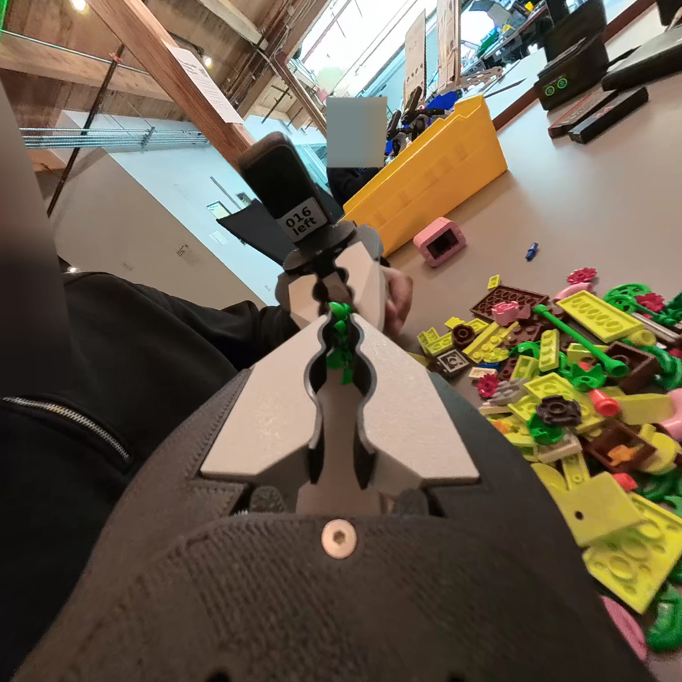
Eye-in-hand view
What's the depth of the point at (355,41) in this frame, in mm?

I'd say 4904 mm.

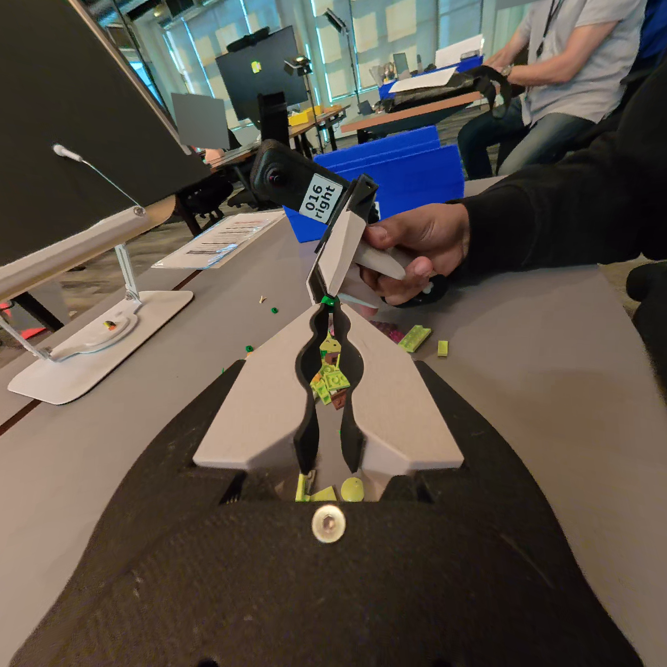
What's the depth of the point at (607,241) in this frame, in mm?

I'd say 275 mm.

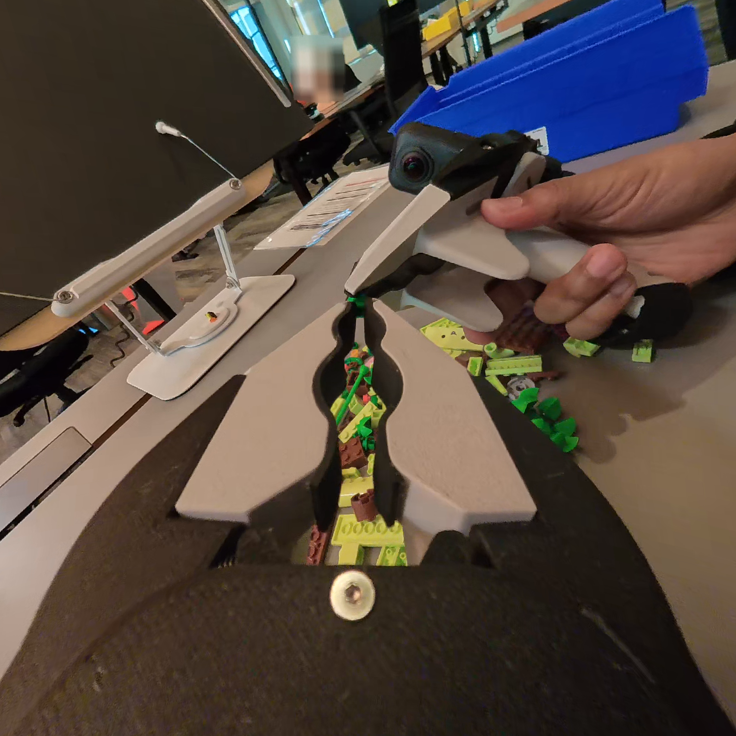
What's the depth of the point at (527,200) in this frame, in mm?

I'd say 168 mm.

